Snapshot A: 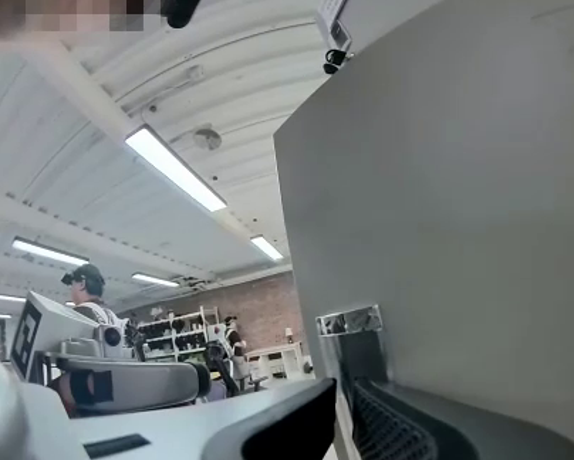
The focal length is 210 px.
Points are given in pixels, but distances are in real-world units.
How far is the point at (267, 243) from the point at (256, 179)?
1.29 m
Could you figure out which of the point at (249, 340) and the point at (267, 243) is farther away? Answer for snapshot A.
the point at (249, 340)
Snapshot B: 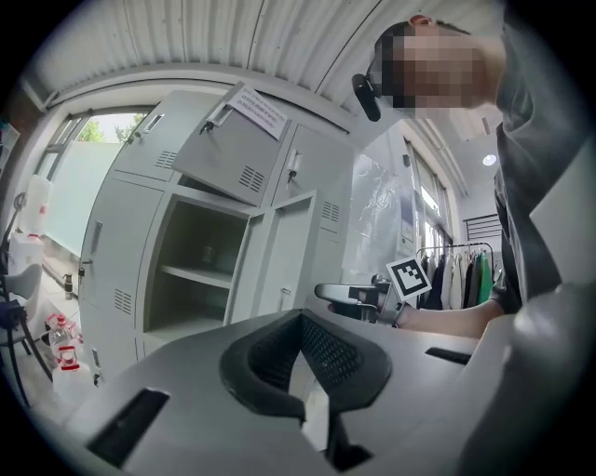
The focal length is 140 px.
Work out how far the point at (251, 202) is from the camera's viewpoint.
0.39 m
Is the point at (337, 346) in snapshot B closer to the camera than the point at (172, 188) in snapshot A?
yes
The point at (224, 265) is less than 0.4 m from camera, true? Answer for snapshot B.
no
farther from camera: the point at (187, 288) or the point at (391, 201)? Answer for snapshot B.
the point at (391, 201)
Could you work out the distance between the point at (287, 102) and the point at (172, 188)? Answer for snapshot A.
1.60 m
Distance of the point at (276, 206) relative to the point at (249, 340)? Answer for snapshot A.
3.28 m
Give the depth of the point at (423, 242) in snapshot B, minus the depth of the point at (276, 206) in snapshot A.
-1.20 m
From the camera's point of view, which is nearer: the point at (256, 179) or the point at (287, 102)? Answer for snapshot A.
the point at (287, 102)
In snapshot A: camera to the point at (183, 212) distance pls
3.02 m
